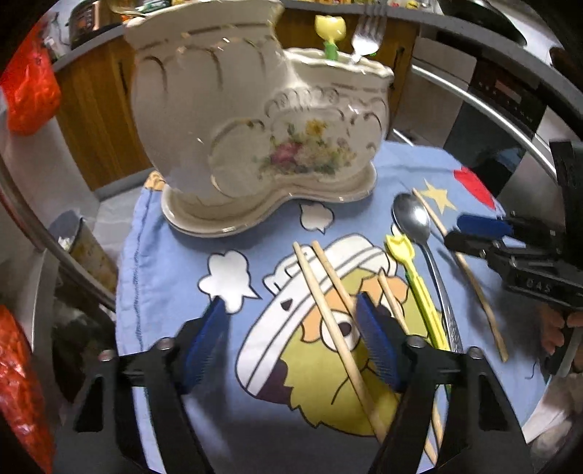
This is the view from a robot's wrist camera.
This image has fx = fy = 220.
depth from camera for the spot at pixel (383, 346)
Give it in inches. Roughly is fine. 3 inches.
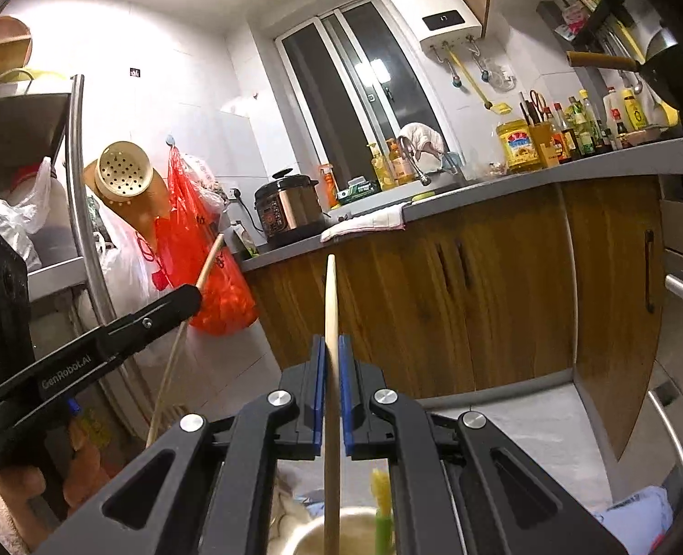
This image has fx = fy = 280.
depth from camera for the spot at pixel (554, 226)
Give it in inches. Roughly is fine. 26 inches.
